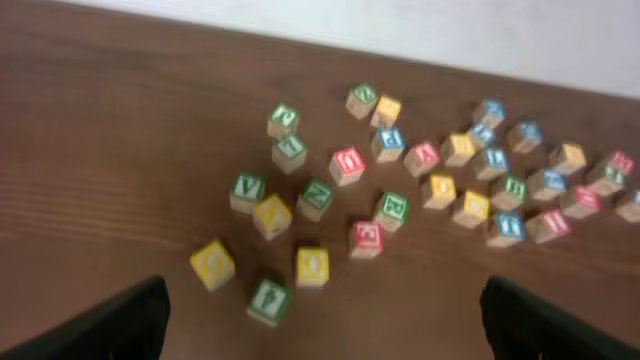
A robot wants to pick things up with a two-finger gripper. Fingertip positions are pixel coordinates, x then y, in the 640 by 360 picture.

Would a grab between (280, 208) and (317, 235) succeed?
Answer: No

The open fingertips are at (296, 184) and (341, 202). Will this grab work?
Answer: Yes

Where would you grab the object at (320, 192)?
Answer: [[294, 191], [333, 215]]

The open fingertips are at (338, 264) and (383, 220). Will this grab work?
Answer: No

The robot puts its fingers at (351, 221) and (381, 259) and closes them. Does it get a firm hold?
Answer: Yes

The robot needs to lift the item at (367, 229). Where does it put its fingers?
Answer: [[339, 242], [384, 243]]

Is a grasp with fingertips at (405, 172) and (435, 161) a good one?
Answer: Yes

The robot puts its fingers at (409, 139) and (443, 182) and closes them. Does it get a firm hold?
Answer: Yes

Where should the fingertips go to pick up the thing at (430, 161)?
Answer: [[407, 149], [429, 178]]

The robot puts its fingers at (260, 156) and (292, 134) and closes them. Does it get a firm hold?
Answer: No

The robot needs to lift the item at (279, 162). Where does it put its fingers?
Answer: [[270, 149], [306, 167]]

